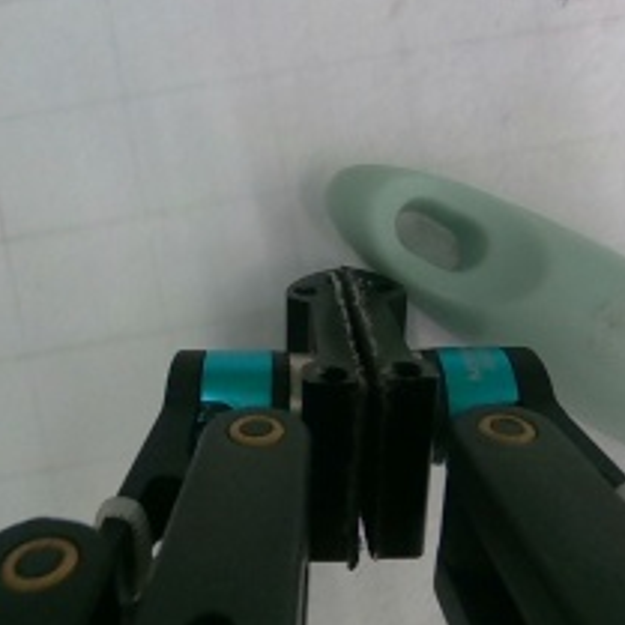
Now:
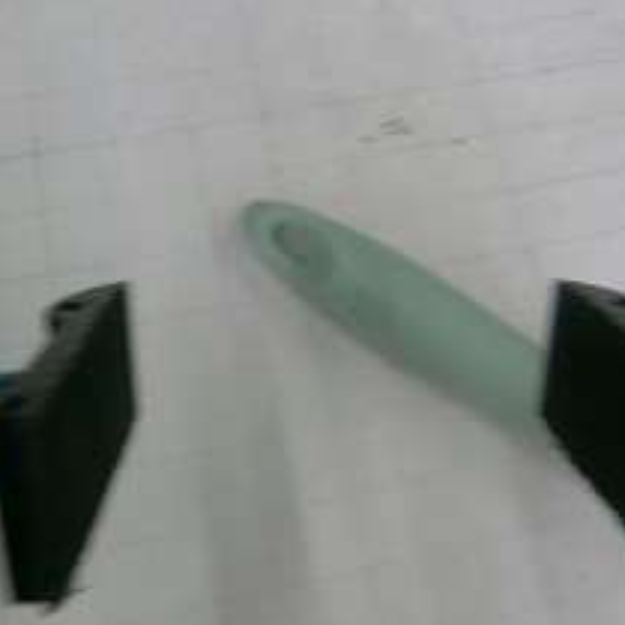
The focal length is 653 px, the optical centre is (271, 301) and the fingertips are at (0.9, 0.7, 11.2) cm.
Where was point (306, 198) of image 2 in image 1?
[452, 109]
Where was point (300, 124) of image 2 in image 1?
out of view
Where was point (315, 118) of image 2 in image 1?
out of view
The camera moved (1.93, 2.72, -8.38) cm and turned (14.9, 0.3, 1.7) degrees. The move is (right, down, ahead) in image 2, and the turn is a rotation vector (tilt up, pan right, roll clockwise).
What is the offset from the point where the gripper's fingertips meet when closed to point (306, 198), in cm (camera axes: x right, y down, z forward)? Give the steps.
In image 1: (452, 109)
Lens distortion: small
With the camera's turn undone = (452, 109) rotated by (-14.9, -0.3, -1.7) degrees = (438, 279)
Disparity in x = 438 − 306 = 132 px
Pixels from centre = 438 − 271 = 167 px
Depth = (focal length × move right − pixels from centre × move ahead) ÷ disparity = (653 × 1.93 − 167 × (-8.38)) ÷ 132 = (1260.29 − (-1399.46)) ÷ 132 = 2659.75 ÷ 132 = 20.1 cm
Right of the camera = (x − centre x) × depth ÷ focal length = (306 − 271) × 20.1 ÷ 653 = 1.1 cm
Down from the camera = (y − centre y) × depth ÷ focal length = (198 − 301) × 20.1 ÷ 653 = -3.2 cm
Offset = (right, down, depth) − fingertips = (1.1, -3.2, 20.1) − (0.9, 0.7, 11.2) = (0.2, -3.9, 8.9) cm
Between the fingers? no
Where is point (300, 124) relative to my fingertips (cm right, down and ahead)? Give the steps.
In image 1: out of view, so can't triangulate
Depth ≈ 20.6 cm
Right of the camera = (x − centre x) × depth ÷ focal length = (300 − 271) × 20.6 ÷ 653 = 0.9 cm
Down from the camera = (y − centre y) × depth ÷ focal length = (124 − 301) × 20.6 ÷ 653 = -5.6 cm
Offset = (right, down, depth) − fingertips = (0.9, -5.6, 20.6) − (0.9, 0.7, 11.2) = (0.0, -6.3, 9.4) cm
Between the fingers? no
